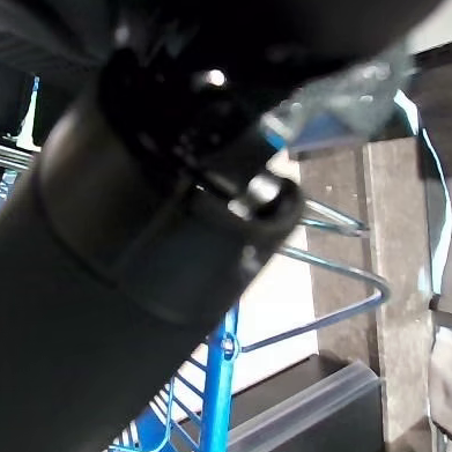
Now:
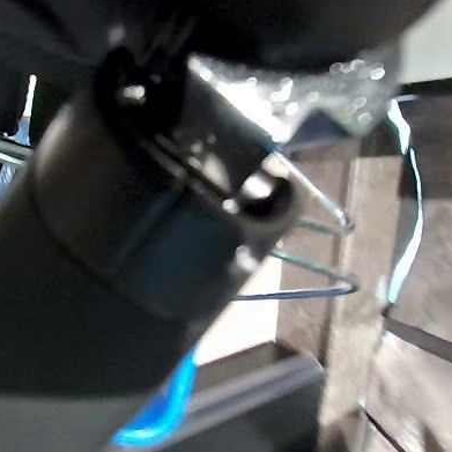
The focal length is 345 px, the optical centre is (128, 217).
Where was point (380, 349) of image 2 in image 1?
[436, 347]
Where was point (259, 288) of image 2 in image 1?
[288, 295]
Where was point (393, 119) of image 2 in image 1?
[400, 103]
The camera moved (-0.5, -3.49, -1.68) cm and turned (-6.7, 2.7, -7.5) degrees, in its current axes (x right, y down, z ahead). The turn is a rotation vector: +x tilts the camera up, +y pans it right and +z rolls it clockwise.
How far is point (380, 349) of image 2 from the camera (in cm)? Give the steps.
In image 1: (436, 347)
Lens distortion: too large to triangulate
Depth by eye ~ 73.5 cm
